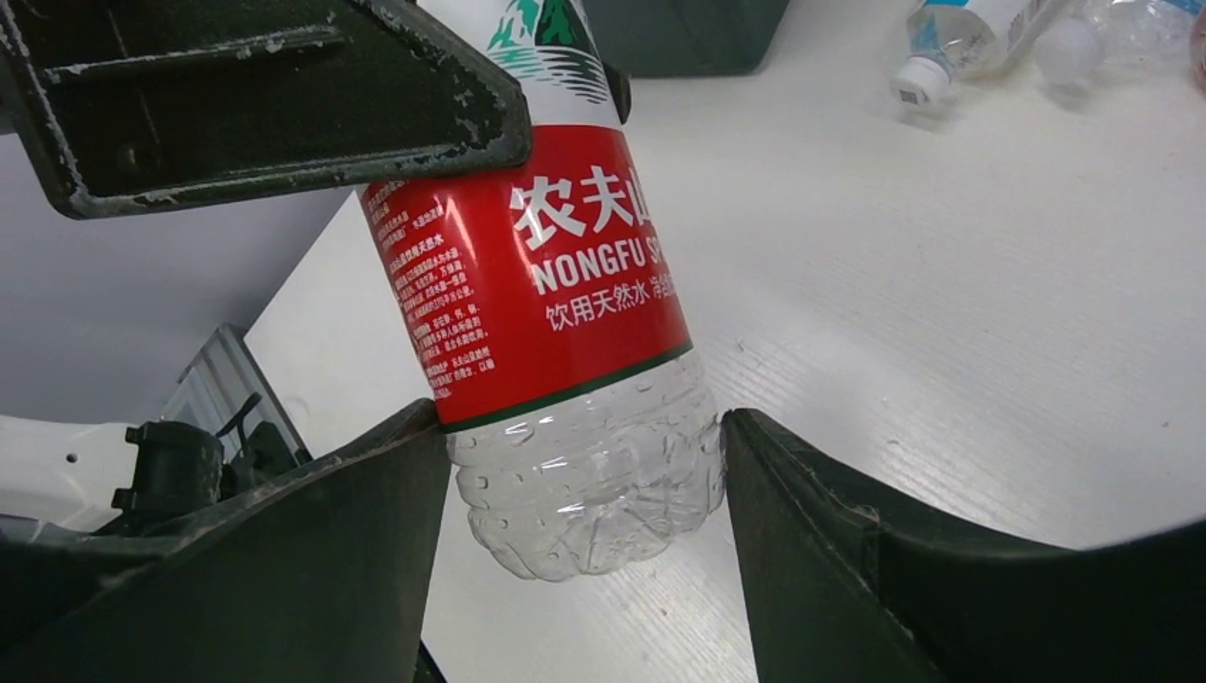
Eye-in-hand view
Operator: how far is the bottle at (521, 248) from the camera along each axis (x right, y down, z forward)? give three numbers in cm.
Robot: (-1.4, -1.7, 11.4)
